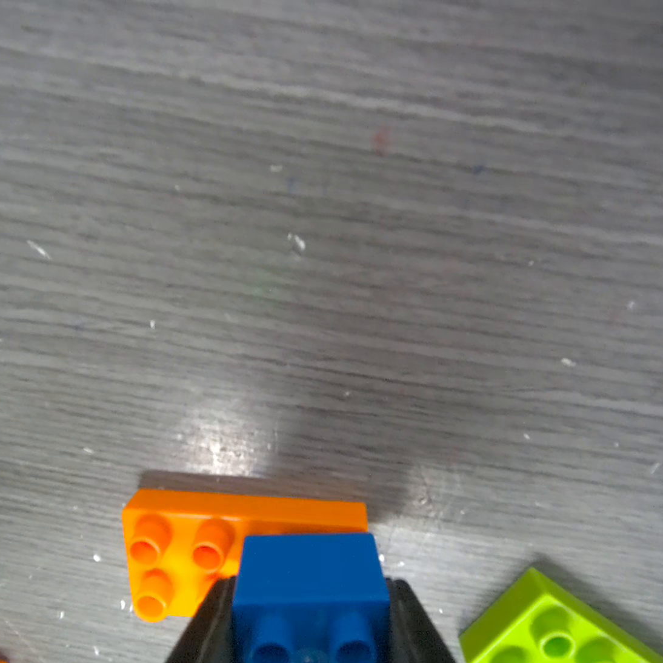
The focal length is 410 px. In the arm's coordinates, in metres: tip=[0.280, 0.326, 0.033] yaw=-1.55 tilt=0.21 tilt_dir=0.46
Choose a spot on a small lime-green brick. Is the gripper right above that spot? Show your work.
Small lime-green brick: pixel (548, 653)
Where the gripper would land: (326, 598)
Gap right in the image ≈ 0.057 m
Gap up in the image ≈ -0.018 m
Image right, in the arm's axes = (cos(yaw), sin(yaw)) = (cos(-1.55), sin(-1.55)) = (0.021, -1.000)
Image up, in the arm's axes = (-sin(yaw), cos(yaw)) = (1.000, 0.021)
Move = gap right · image right + gap up · image up = 0.057 · (0.021, -1.000) + (-0.018) · (1.000, 0.021) = (-0.017, -0.057) m
Target = tip + move = (0.280, 0.326) + (-0.017, -0.057) = (0.263, 0.269) m
Distance to move = √((-0.017)² + (-0.057)²) = 0.059 m
Lined up (within 0.02 m)? 0.059 ≥ 0.02, so no
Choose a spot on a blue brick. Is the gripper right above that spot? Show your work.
Blue brick: pixel (309, 609)
Where the gripper would land: (326, 598)
Gap right in the image ≈ -0.002 m
Gap up in the image ≈ 0.008 m, ignoring height (the point only appears below the landing spot because of the viewpoint)
Image right, in the arm's axes = (cos(yaw), sin(yaw)) = (cos(-1.55), sin(-1.55)) = (0.021, -1.000)
Image up, in the arm's axes = (-sin(yaw), cos(yaw)) = (1.000, 0.021)
Move = gap right · image right + gap up · image up = -0.002 · (0.021, -1.000) + 0.008 · (1.000, 0.021) = (0.008, 0.002) m
Target = tip + move = (0.280, 0.326) + (0.008, 0.002) = (0.288, 0.328) m
Distance to move = √(0.008² + 0.002²) = 0.008 m
Lined up (within 0.02 m)? 0.008 < 0.02, so yes
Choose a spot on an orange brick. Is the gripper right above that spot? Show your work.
Orange brick: pixel (184, 531)
Where the gripper would land: (326, 598)
Gap right in the image ≈ -0.037 m
Gap up in the image ≈ 0.008 m
Image right, in the arm's axes = (cos(yaw), sin(yaw)) = (cos(-1.55), sin(-1.55)) = (0.021, -1.000)
Image up, in the arm's axes = (-sin(yaw), cos(yaw)) = (1.000, 0.021)
Move = gap right · image right + gap up · image up = -0.037 · (0.021, -1.000) + 0.008 · (1.000, 0.021) = (0.007, 0.037) m
Target = tip + move = (0.280, 0.326) + (0.007, 0.037) = (0.287, 0.363) m
Distance to move = √(0.007² + 0.037²) = 0.038 m
Lined up (within 0.02 m)? 0.038 ≥ 0.02, so no
